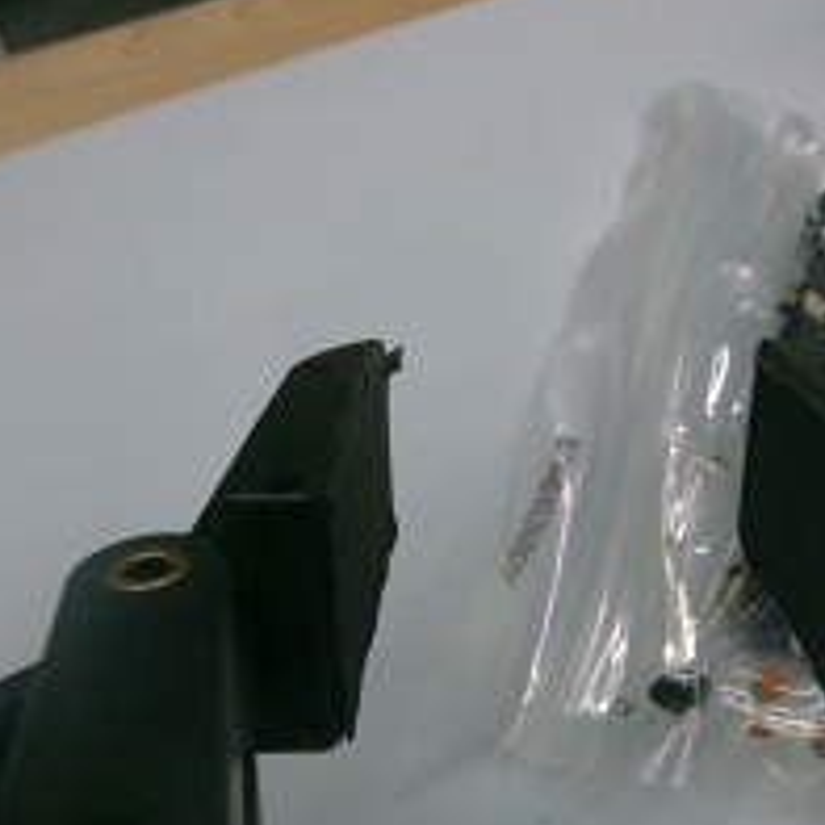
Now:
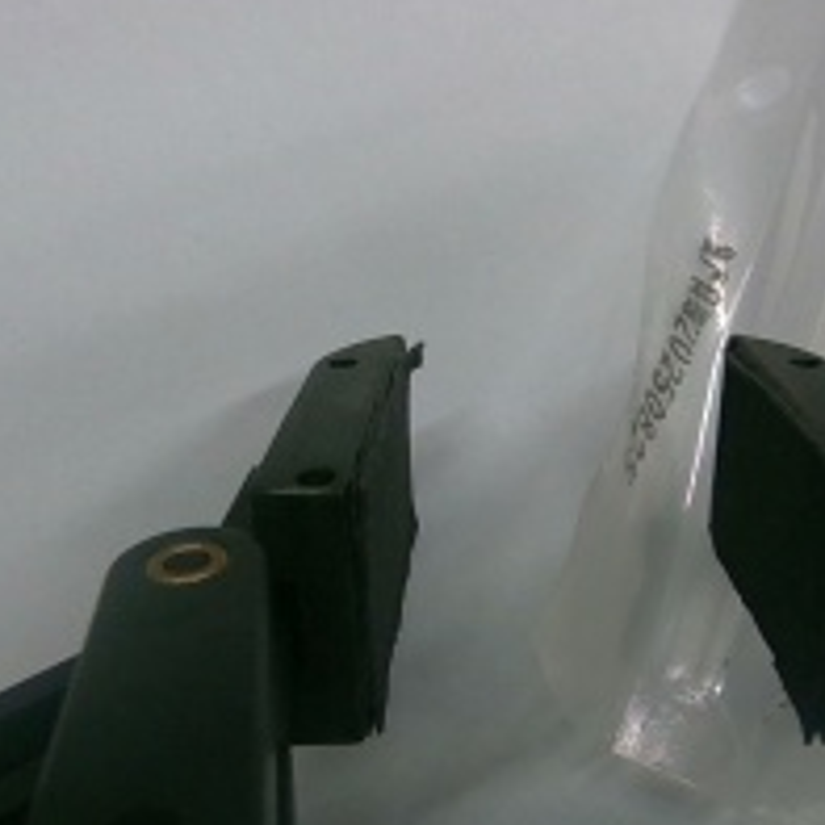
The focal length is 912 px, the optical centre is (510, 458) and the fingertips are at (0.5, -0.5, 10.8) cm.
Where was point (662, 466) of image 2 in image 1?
[536, 577]
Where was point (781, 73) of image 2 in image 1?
[604, 327]
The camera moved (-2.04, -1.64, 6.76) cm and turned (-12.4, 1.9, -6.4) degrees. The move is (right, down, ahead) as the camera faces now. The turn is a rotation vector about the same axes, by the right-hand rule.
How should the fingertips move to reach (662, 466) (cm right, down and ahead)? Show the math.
Same point in image 1: (536, 577)
Lens distortion: small
Without the rotation = (536, 577) rotated by (12.4, -1.9, 6.4) degrees = (503, 380)
Parallax in x = 503 - 662 = -159 px
Pixels from centre = 503 - 510 = -7 px
Depth = (focal length · move right - pixels from centre · move ahead) / parallax = (912 · (-2.04) - (-7) · 6.76) / (-159) = (-1860.48 - (-47.32)) / (-159) = -1813.16 / (-159) = 11.4 cm
Right of the camera = (x - centre x) · depth / focal length = (662 - 510) · 11.4 / 912 = 1.9 cm
Down from the camera = (y - centre y) · depth / focal length = (466 - 458) · 11.4 / 912 = 0.1 cm
From the fingertips = (right, down, depth) - fingertips = (1.9, 0.1, 11.4) - (0.5, -0.5, 10.8) = (1.4, 0.6, 0.6) cm
Between the fingers? yes
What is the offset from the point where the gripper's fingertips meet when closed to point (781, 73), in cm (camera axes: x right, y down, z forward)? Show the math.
Same point in image 1: (604, 327)
Lens distortion: small
Without the rotation = (604, 327) rotated by (12.4, -1.9, 6.4) degrees = (604, 127)
Parallax in x = 604 - 781 = -177 px
Pixels from centre = 604 - 510 = 94 px
Depth = (focal length · move right - pixels from centre · move ahead) / parallax = (912 · (-2.04) - 94 · 6.76) / (-177) = (-1860.48 - 635.44) / (-177) = -2495.92 / (-177) = 14.1 cm
Right of the camera = (x - centre x) · depth / focal length = (781 - 510) · 14.1 / 912 = 4.2 cm
Down from the camera = (y - centre y) · depth / focal length = (73 - 458) · 14.1 / 912 = -6.0 cm
From the fingertips = (right, down, depth) - fingertips = (4.2, -6.0, 14.1) - (0.5, -0.5, 10.8) = (3.7, -5.5, 3.3) cm
Between the fingers? no
